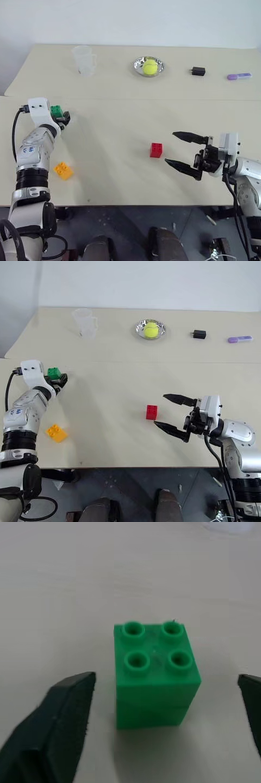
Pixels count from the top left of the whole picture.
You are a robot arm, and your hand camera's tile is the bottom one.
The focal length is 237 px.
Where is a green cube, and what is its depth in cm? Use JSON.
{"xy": [154, 671], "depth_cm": 9.3}
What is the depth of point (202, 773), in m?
0.104
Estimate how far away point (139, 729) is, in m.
0.116
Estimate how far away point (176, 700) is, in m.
0.101
